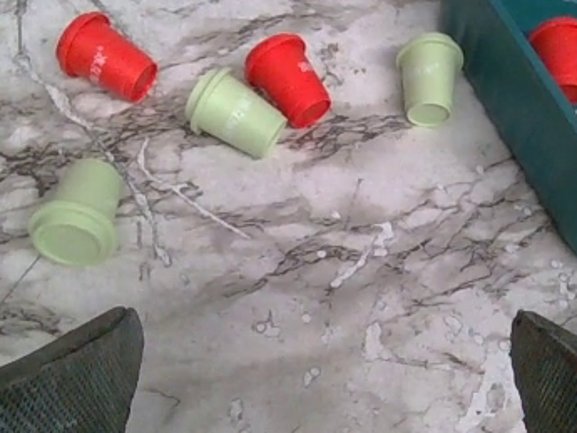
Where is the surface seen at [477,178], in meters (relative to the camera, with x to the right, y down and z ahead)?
(0.101, -0.020, 0.344)

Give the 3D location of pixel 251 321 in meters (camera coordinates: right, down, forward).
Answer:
(-0.016, 0.046, 0.288)

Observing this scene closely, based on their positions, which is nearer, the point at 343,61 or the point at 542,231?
the point at 542,231

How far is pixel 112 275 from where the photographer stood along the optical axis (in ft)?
0.969

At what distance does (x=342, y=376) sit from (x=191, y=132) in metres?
0.149

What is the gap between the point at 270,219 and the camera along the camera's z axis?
0.318 m

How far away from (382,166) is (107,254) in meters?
0.145

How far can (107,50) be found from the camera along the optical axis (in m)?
0.334

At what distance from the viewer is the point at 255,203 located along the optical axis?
32.3 centimetres

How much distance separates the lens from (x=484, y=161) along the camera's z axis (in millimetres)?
351

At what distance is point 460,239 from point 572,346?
0.214 metres

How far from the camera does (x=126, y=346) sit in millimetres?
143

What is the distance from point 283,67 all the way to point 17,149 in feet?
0.449

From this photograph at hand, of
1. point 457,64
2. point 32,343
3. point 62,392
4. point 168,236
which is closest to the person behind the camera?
point 62,392

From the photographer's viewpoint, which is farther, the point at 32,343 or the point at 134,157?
the point at 134,157

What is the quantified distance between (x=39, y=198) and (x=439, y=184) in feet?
0.646

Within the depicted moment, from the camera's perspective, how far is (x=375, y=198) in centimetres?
33.1

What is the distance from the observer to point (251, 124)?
1.050 ft

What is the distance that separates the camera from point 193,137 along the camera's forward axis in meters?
0.343

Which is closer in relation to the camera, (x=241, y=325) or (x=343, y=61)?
(x=241, y=325)

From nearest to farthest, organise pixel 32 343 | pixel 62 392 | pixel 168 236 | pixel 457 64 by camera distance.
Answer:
pixel 62 392 → pixel 32 343 → pixel 168 236 → pixel 457 64

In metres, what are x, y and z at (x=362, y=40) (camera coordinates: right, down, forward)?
(0.044, -0.105, 0.395)

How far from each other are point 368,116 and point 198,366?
0.168 meters
